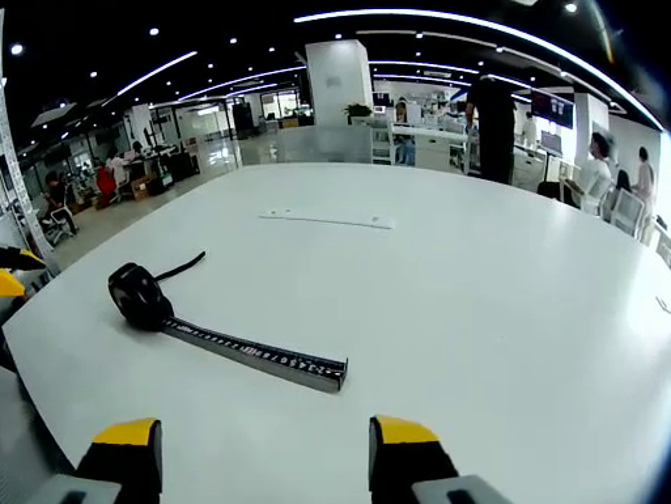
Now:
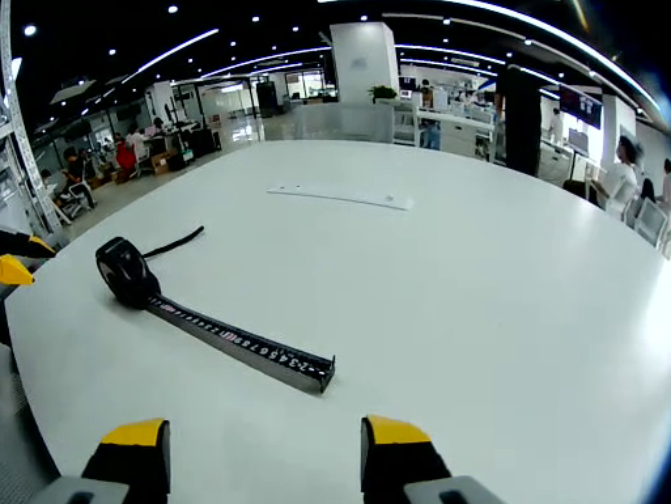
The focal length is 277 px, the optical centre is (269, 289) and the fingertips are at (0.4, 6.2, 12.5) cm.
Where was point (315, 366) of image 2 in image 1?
[331, 369]
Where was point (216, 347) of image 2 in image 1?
[238, 361]
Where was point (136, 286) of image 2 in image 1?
[151, 309]
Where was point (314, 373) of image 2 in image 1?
[331, 375]
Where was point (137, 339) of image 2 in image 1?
[153, 359]
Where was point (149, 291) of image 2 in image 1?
[163, 314]
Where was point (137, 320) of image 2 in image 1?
[152, 341]
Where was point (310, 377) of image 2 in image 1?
[329, 378]
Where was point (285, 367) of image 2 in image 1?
[305, 372]
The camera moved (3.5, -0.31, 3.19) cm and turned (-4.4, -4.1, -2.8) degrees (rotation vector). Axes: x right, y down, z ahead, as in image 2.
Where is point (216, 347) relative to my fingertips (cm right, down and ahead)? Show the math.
Match in image 1: (238, 361)
Lens distortion: small
Corrected for the turn = (238, 361) rotated by (4.4, 4.1, 2.8) degrees = (255, 337)
Shift in x = 255 - 216 = 39 px
Pixels from centre = 255 - 269 = -14 px
Depth = (focal length * move right - pixels from centre * move ahead) / shift = (277 * 3.5 - (-14) * 3.19) / 39 = (969.5 - (-44.66)) / 39 = 1014.16 / 39 = 26.0 cm
Right of the camera: about -5.1 cm
Down from the camera: about 5.6 cm
Offset = (right, down, depth) - fingertips = (-5.1, 5.6, 26.0) - (0.4, 6.2, 12.5) = (-5.5, -0.6, 13.5) cm
Would the fingertips close on that exact spot? no
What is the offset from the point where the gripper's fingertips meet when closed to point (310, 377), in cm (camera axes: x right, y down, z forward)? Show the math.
Match in image 1: (329, 378)
Lens distortion: small
Corrected for the turn = (329, 378) rotated by (4.4, 4.1, 2.8) degrees = (345, 360)
Shift in x = 345 - 310 = 35 px
Pixels from centre = 345 - 269 = 76 px
Depth = (focal length * move right - pixels from centre * move ahead) / shift = (277 * 3.5 - 76 * 3.19) / 35 = (969.5 - 242.44) / 35 = 727.06 / 35 = 20.8 cm
Right of the camera: about 3.2 cm
Down from the camera: about 6.9 cm
Offset = (right, down, depth) - fingertips = (3.2, 6.9, 20.8) - (0.4, 6.2, 12.5) = (2.8, 0.7, 8.3) cm
Would the fingertips close on that exact spot? no
